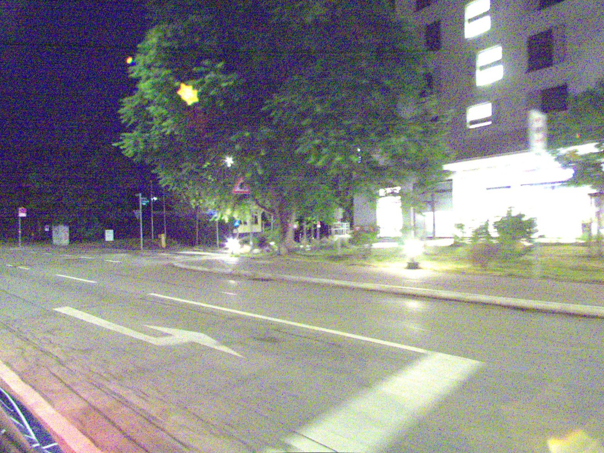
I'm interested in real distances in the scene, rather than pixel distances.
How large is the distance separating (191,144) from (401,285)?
10011 mm

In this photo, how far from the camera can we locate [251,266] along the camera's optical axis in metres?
12.5

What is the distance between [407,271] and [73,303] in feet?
25.3

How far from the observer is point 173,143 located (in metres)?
14.0

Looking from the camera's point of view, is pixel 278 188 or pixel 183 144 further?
pixel 183 144

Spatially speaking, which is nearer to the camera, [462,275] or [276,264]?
[462,275]

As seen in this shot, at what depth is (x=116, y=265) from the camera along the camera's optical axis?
15.9 meters

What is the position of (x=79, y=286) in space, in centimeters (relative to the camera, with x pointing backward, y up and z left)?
(-997, -150, 571)

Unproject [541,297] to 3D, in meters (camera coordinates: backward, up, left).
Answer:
(-6.65, -1.25, -4.36)

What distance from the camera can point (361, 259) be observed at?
42.9ft

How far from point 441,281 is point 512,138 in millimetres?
14471

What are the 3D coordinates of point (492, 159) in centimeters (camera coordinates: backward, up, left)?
(-1770, 315, -917)

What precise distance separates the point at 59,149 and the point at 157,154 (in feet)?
85.7

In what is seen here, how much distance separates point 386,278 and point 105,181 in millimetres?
31496

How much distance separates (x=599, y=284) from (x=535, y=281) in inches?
44.2

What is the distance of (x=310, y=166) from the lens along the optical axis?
481 inches

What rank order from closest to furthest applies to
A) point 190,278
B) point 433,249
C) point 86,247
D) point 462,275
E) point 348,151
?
point 462,275 < point 348,151 < point 190,278 < point 433,249 < point 86,247

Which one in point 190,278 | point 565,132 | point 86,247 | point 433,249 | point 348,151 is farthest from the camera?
point 86,247

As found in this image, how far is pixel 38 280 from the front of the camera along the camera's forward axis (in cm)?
1142

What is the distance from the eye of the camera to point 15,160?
41089mm

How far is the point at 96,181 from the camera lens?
3358 centimetres

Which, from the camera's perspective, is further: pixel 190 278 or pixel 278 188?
pixel 278 188

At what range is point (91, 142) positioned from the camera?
33.6 meters
